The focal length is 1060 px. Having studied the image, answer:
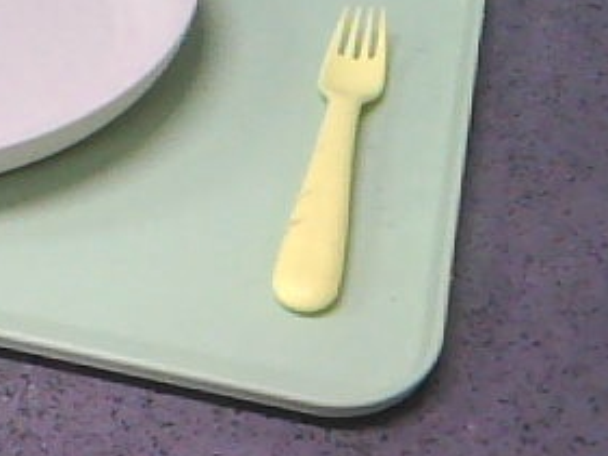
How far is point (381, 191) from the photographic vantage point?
39.2 centimetres

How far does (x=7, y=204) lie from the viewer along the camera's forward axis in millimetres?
369

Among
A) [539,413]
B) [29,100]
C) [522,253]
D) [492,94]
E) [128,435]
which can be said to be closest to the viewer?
[128,435]

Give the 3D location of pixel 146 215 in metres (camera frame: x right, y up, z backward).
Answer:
(-0.055, 0.005, -0.373)

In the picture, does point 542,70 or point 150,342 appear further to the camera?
point 542,70

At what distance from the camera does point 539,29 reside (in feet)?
1.55

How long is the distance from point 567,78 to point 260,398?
0.21 metres

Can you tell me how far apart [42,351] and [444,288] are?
0.13 metres

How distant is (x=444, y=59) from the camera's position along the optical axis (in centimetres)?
44.8

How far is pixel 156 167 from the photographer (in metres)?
0.39

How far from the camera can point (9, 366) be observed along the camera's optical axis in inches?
12.72

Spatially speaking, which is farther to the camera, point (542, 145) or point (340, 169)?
point (542, 145)

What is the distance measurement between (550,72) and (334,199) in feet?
0.42

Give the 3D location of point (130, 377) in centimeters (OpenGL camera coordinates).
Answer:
(-5.3, -4.6, -32.6)

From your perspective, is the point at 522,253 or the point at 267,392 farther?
the point at 522,253

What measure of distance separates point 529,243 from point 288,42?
0.441 feet

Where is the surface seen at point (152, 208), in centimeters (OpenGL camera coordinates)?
(-5.3, 0.7, -37.5)

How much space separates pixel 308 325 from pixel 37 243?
0.10 meters

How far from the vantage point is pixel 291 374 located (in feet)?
1.08

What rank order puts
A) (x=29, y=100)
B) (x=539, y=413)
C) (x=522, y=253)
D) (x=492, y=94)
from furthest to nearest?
(x=492, y=94) → (x=29, y=100) → (x=522, y=253) → (x=539, y=413)

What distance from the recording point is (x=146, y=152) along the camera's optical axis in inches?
15.54

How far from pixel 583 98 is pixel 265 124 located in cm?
12.6

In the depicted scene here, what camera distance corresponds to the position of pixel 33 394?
1.039ft
